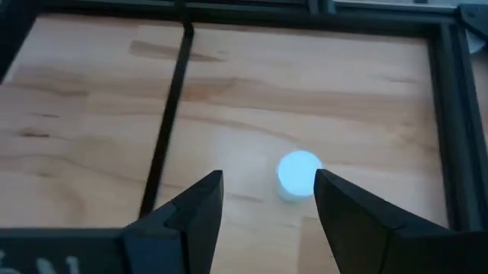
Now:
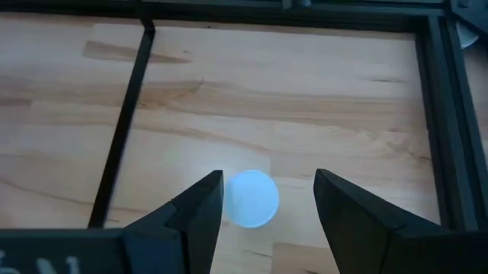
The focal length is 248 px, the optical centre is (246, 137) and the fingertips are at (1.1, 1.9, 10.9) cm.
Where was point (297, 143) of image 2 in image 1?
[321, 134]
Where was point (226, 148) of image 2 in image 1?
[258, 136]
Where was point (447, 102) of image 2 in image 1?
[454, 101]
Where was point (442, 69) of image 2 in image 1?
[451, 72]
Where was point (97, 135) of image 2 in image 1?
[146, 124]
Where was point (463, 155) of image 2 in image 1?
[467, 148]
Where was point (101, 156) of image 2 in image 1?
[151, 141]
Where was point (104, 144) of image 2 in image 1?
[153, 130]
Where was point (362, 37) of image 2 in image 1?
[379, 41]
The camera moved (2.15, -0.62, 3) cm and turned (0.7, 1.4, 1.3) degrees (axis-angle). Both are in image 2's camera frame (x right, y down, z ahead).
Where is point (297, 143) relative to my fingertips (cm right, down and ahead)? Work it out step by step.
Same point in image 1: (321, 134)
Lens distortion: small
Without the rotation = (321, 134) rotated by (-0.7, -1.4, -1.3) degrees = (314, 135)
Disparity in x = 314 - 297 = 17 px
Pixels from centre = 314 - 246 = 68 px
Depth = (focal length × move right - pixels from centre × move ahead) / disparity = (248 × 2.15 - 68 × 3) / 17 = (533.2 - 204) / 17 = 329.2 / 17 = 19.4 cm
Right of the camera = (x - centre x) × depth / focal length = (297 - 246) × 19.4 / 248 = 4.0 cm
Down from the camera = (y - centre y) × depth / focal length = (143 - 137) × 19.4 / 248 = 0.5 cm
Offset = (right, down, depth) - fingertips = (4.0, 0.5, 19.4) - (1.1, 1.9, 10.9) = (2.9, -1.4, 8.5) cm
Between the fingers? no
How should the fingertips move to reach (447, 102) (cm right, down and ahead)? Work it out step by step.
Same point in image 1: (454, 101)
Lens distortion: small
Without the rotation = (454, 101) rotated by (-0.7, -1.4, -1.3) degrees = (443, 100)
Disparity in x = 443 - 447 = -4 px, too small to triangulate
Depth ≈ 17.7 cm
Right of the camera ≈ 14.5 cm
Down from the camera ≈ -2.6 cm
Offset = (right, down, depth) - fingertips = (14.5, -2.6, 17.7) - (1.1, 1.9, 10.9) = (13.4, -4.5, 6.8) cm
Between the fingers? no
